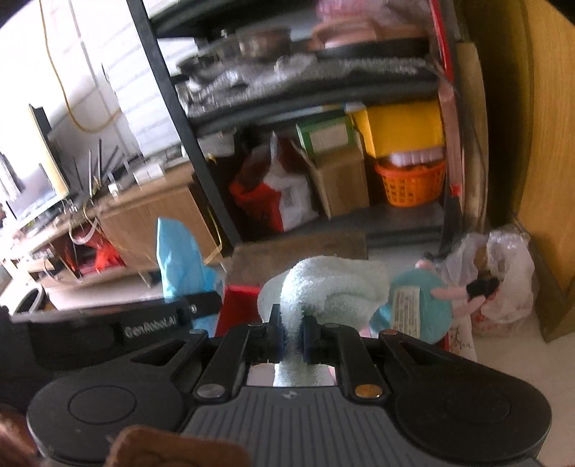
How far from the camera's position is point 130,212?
0.686 metres

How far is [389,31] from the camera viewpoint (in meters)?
0.324

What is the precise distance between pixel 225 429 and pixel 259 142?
91.3 cm

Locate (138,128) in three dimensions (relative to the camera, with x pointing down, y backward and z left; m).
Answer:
(-0.465, -0.836, 0.582)

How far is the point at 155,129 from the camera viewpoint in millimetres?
837

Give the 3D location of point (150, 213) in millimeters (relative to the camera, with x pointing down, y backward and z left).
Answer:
(-102, -680, 391)

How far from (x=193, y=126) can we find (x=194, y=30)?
1.140 ft

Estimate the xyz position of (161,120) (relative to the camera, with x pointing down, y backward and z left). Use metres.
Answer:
(-0.469, -0.811, 0.462)

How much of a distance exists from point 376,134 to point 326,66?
0.201m

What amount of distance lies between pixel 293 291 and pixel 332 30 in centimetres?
46.7

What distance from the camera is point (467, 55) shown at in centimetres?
32.2

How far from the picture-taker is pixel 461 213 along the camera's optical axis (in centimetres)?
57.0

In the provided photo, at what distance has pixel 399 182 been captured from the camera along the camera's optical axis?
0.655 m

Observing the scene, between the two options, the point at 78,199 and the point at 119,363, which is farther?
the point at 78,199

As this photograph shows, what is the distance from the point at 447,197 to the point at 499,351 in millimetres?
389

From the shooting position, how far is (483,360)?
0.451m

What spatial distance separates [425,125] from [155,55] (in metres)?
0.606

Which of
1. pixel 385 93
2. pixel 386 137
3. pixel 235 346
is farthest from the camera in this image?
pixel 386 137

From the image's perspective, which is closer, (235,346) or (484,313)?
(235,346)

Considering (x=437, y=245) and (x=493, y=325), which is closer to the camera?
(x=493, y=325)

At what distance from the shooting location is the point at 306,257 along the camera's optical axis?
0.498 m

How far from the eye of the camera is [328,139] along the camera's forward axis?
63.9 centimetres

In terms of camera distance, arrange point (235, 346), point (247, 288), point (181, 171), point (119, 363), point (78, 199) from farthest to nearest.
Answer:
point (78, 199) > point (181, 171) > point (247, 288) > point (235, 346) > point (119, 363)
